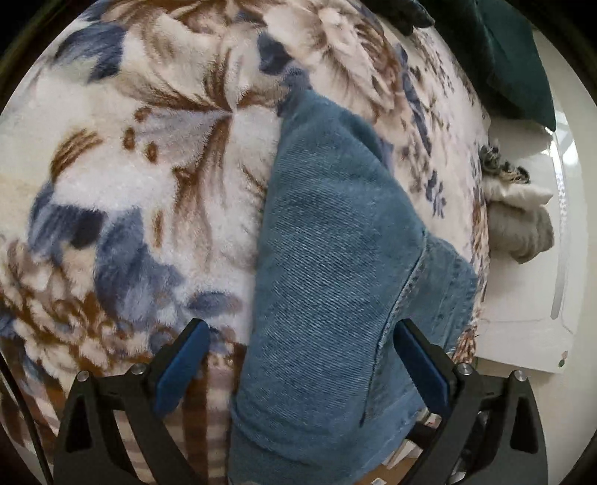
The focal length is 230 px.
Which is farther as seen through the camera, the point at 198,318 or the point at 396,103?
the point at 396,103

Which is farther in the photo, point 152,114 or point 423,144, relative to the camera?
point 423,144

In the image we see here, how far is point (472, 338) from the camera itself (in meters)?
0.474

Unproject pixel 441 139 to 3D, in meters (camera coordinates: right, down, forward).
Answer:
(0.193, -0.156, 0.239)

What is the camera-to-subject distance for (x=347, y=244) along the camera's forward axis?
3.77 inches

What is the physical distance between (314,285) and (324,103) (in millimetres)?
94

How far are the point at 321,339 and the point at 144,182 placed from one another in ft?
0.337

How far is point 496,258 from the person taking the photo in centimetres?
59.2

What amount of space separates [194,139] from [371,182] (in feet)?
0.286

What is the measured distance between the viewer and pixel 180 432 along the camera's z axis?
92 millimetres

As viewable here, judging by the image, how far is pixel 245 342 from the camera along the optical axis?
0.117m

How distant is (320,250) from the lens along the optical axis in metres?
0.095

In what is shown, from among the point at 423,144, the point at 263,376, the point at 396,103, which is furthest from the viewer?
the point at 423,144

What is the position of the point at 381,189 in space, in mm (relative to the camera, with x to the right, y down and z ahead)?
(40, -32, 105)

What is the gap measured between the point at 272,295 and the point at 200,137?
8.2 cm

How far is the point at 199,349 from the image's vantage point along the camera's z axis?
9.1 cm

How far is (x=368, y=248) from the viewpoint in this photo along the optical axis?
9.9 centimetres
